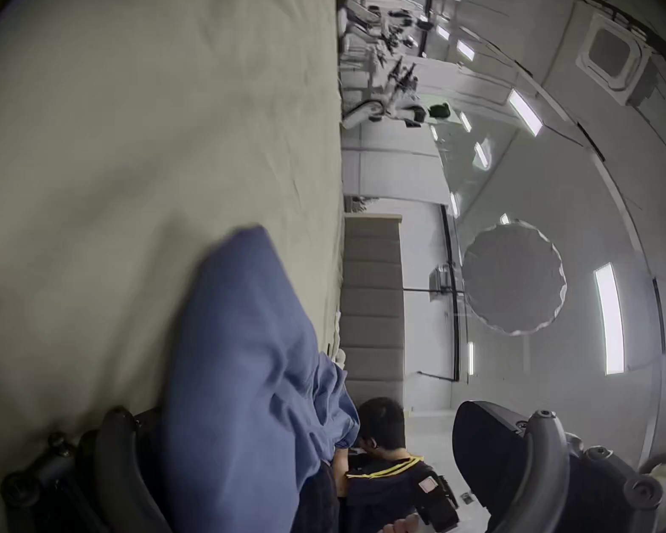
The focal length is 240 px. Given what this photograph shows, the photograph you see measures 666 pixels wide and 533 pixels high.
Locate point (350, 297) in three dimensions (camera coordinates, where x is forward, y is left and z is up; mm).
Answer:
(1276, -95, -166)

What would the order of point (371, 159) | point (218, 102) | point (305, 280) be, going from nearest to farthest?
point (218, 102) → point (305, 280) → point (371, 159)

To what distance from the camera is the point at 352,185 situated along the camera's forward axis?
314.0 centimetres

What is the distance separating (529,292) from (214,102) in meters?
1.903

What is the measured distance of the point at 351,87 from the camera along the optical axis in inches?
162.32

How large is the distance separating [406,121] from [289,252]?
270.6 cm

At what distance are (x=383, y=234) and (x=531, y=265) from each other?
1.114 meters

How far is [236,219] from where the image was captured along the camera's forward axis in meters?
0.164

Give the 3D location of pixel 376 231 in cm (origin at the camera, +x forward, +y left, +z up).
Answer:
(146.7, -26.6, 22.1)

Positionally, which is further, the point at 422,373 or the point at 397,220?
the point at 422,373

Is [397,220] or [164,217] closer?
[164,217]

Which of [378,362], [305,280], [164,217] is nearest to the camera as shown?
[164,217]

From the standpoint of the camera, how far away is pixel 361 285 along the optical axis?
1.305 m

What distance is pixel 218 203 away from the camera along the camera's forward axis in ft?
0.448

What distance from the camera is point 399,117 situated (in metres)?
2.192

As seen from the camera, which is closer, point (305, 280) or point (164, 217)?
point (164, 217)

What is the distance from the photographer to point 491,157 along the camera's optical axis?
6626mm

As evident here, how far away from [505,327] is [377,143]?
325.4 centimetres

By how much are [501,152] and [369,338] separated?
27.402 feet

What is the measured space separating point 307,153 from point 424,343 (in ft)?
24.473

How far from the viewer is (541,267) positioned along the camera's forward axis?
1.296m

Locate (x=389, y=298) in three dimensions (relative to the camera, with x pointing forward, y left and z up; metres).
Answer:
(1.269, -0.303, -0.173)

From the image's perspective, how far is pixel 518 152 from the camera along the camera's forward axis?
5245mm
